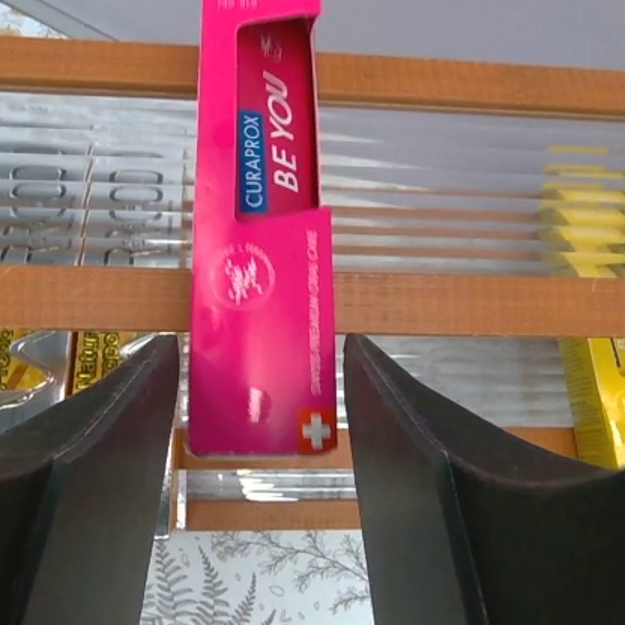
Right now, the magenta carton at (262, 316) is 1.1 cm from the gripper tips.
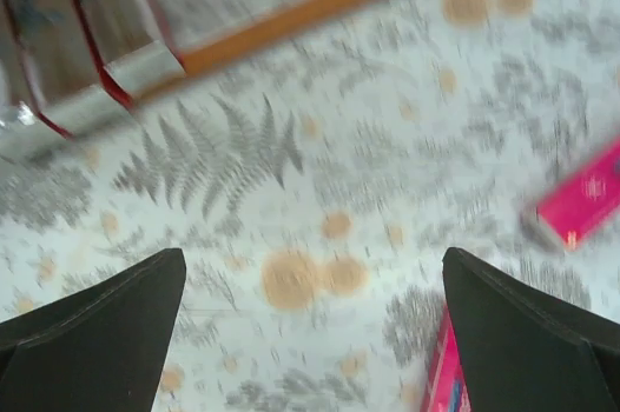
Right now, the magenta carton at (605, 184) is 26.1 cm from the gripper tips.
